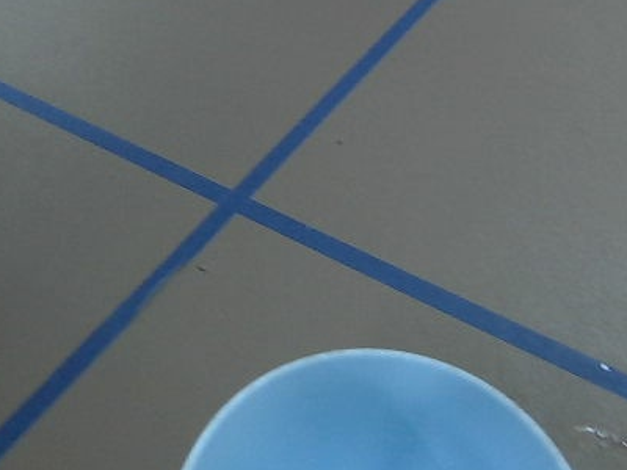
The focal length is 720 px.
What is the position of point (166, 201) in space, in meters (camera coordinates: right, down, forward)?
(-0.067, -0.015, 0.329)

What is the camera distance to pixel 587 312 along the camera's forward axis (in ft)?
0.93

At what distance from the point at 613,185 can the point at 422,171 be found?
85mm

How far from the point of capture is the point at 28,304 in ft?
0.97

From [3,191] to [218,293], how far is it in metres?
0.12

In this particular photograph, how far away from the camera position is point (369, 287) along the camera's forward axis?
0.969 ft

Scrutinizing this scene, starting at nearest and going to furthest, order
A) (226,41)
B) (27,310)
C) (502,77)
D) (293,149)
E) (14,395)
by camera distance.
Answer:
(14,395)
(27,310)
(293,149)
(502,77)
(226,41)

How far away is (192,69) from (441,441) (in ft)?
0.91

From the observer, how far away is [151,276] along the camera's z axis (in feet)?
0.99

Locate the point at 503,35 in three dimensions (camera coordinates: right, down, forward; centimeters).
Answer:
(10.3, -10.9, 39.8)

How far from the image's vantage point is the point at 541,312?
11.23 inches

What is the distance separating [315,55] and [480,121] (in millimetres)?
97

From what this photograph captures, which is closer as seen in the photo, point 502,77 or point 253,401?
point 253,401

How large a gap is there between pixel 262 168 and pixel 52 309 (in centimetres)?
11.3

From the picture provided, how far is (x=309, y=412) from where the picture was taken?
16.2 cm

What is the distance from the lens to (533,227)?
1.025ft

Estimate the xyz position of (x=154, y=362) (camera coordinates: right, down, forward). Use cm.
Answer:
(-6.1, 4.9, 27.6)

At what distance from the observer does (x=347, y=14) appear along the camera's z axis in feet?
1.36

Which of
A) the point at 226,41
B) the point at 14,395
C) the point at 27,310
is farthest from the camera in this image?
the point at 226,41

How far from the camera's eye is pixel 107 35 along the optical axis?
41.0 centimetres

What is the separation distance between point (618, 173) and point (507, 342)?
10.9 centimetres

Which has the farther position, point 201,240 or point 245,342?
point 201,240

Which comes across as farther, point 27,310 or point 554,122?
point 554,122
